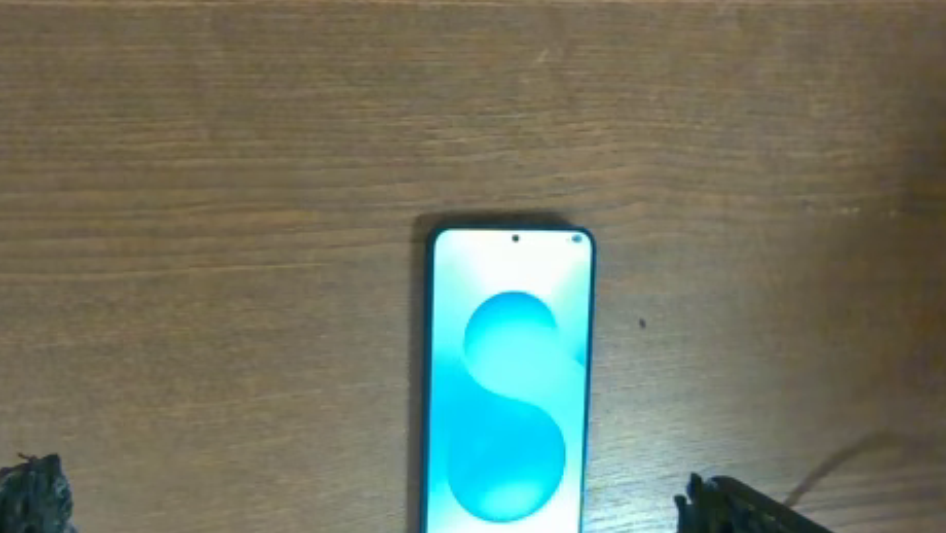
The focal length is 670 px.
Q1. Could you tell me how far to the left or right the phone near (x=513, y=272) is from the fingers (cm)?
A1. Right: 5.4 cm

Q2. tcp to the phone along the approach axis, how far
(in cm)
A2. 18.8 cm

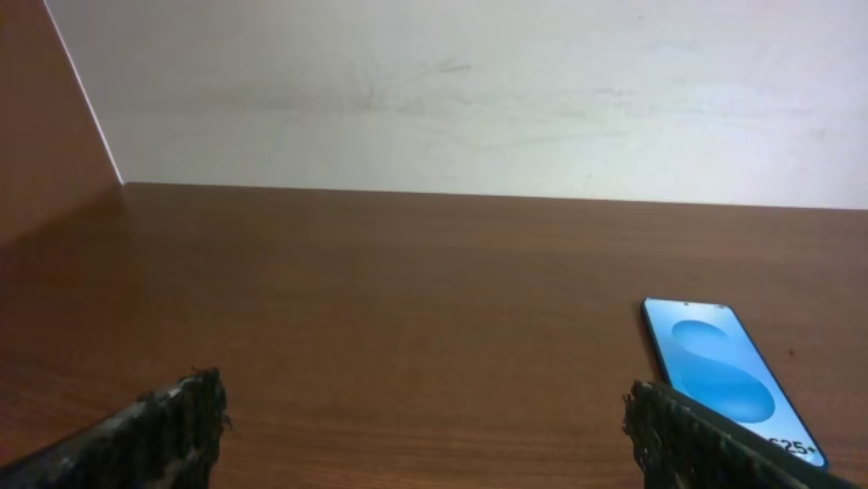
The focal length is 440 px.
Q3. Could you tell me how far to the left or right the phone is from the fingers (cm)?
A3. Right: 20.6 cm

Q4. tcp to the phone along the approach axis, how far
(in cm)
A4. 17.7 cm

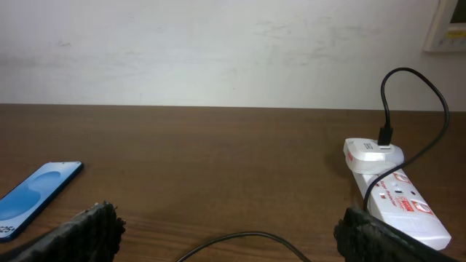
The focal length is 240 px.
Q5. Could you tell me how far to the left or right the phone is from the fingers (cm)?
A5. Left: 30.5 cm

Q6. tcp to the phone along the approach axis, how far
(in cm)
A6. 19.9 cm

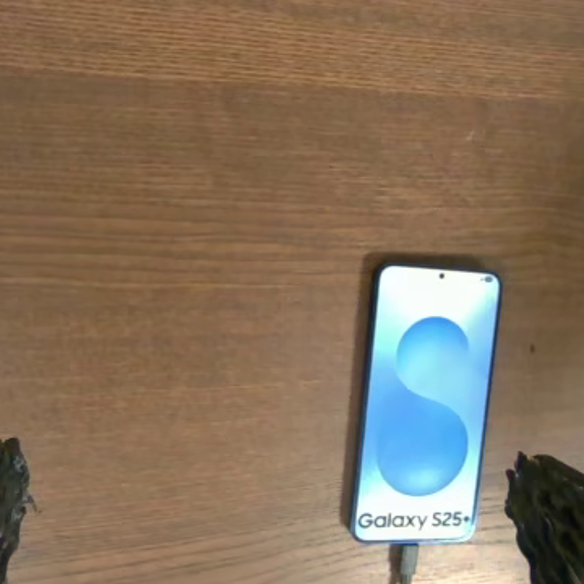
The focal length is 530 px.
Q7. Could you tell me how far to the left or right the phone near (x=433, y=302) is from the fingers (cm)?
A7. Right: 8.6 cm

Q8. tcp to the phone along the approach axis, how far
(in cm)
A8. 18.9 cm

